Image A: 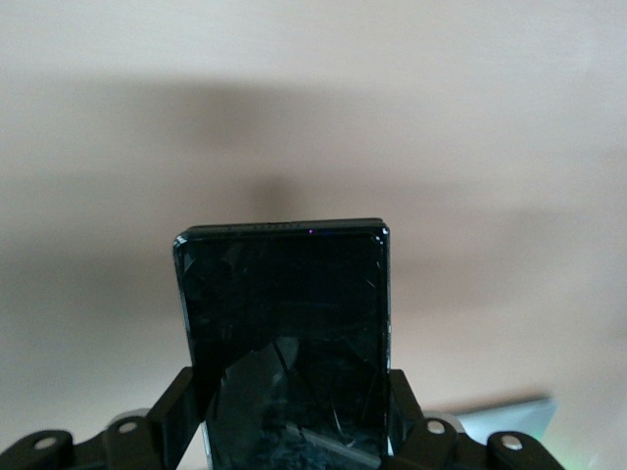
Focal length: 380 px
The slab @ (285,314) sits 5 inches from the camera.
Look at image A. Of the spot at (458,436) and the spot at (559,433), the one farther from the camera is the spot at (559,433).
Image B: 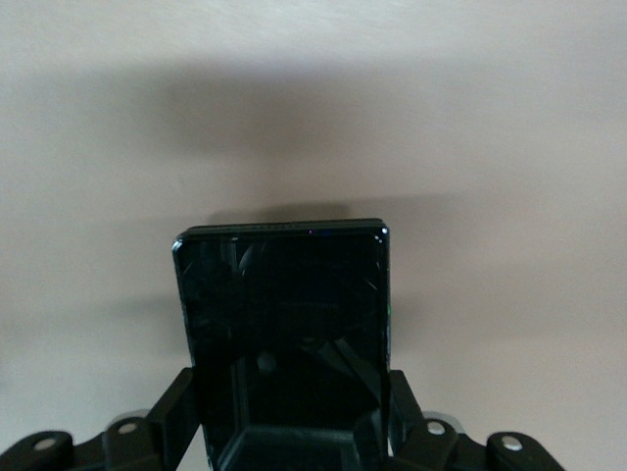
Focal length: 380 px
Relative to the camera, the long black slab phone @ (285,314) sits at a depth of 5 inches.
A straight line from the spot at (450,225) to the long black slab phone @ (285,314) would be 3 inches long.
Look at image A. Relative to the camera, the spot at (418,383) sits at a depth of 14 inches.
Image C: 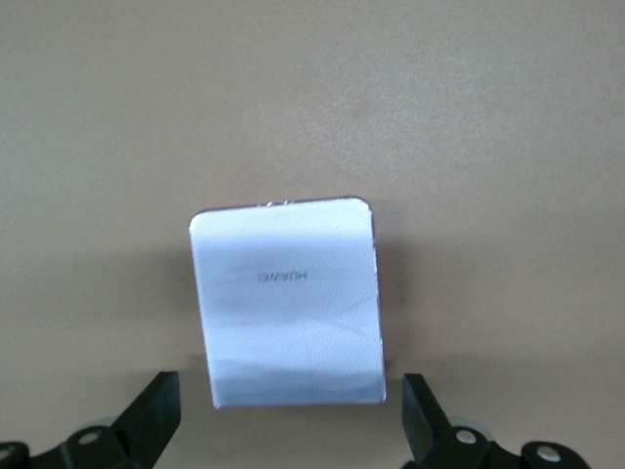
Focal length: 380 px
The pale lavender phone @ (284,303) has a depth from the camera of 6 inches.
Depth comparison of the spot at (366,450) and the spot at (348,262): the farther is the spot at (366,450).
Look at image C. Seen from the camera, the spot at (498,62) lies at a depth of 6 inches.
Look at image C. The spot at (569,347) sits 6 inches from the camera.
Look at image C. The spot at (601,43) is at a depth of 6 inches.
